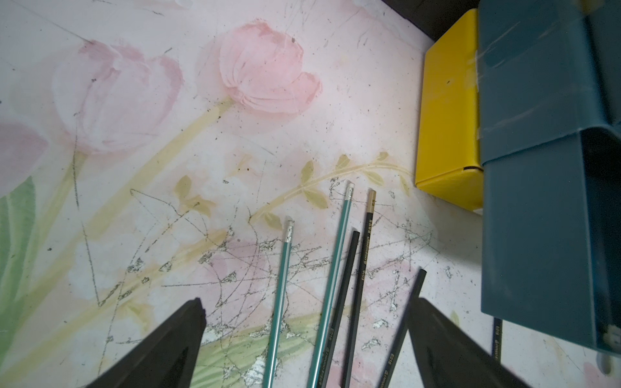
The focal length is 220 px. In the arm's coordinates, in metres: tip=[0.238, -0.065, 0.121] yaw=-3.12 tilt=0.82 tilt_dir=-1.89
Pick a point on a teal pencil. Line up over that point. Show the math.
Teal pencil: pixel (322, 333)
Where the gripper would land: (264, 285)
Gap right in the image ≈ 0.053 m
Gap up in the image ≈ -0.039 m
Image right, in the arm's axes = (cos(yaw), sin(yaw)) = (cos(-3.12), sin(-3.12)) = (-1.000, -0.022)
Image up, in the arm's axes = (-sin(yaw), cos(yaw)) = (0.022, -1.000)
Move = gap right * image right + gap up * image up = 0.053 * (-1.000, -0.022) + (-0.039) * (0.022, -1.000) = (-0.054, 0.038) m
Target = tip + move = (0.238, -0.065) + (-0.054, 0.038) = (0.184, -0.027) m
Distance to move = sqrt((-0.054)^2 + 0.038^2) = 0.066 m
Already lined up (within 0.02 m)? 0.066 >= 0.02, so no
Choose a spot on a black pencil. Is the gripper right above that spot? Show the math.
Black pencil: pixel (326, 360)
Where the gripper would land: (264, 285)
Gap right in the image ≈ 0.057 m
Gap up in the image ≈ -0.058 m
Image right, in the arm's axes = (cos(yaw), sin(yaw)) = (cos(-3.12), sin(-3.12)) = (-1.000, -0.022)
Image up, in the arm's axes = (-sin(yaw), cos(yaw)) = (0.022, -1.000)
Move = gap right * image right + gap up * image up = 0.057 * (-1.000, -0.022) + (-0.058) * (0.022, -1.000) = (-0.058, 0.057) m
Target = tip + move = (0.238, -0.065) + (-0.058, 0.057) = (0.180, -0.008) m
Distance to move = sqrt((-0.058)^2 + 0.057^2) = 0.081 m
Lined up (within 0.02 m)? 0.081 >= 0.02, so no
